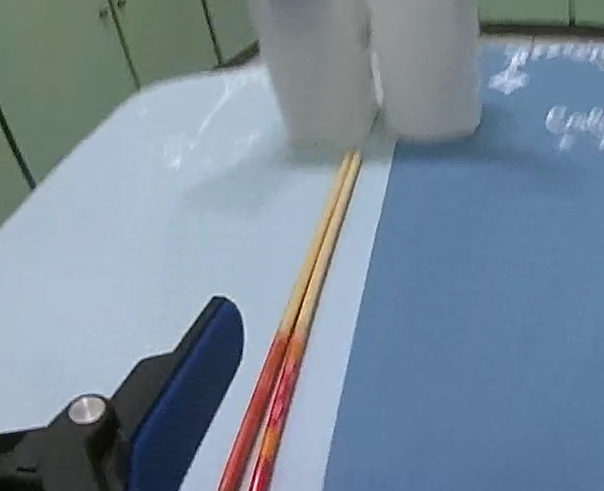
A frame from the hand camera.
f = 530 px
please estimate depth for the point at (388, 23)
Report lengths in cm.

29.4 centimeters.

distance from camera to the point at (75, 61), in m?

1.469 meters.

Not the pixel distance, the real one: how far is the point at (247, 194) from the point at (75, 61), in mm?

1415 millimeters.

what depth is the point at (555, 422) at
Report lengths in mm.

169 millimeters.

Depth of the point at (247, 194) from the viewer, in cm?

34.3 centimeters.

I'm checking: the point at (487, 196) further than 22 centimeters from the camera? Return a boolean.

True

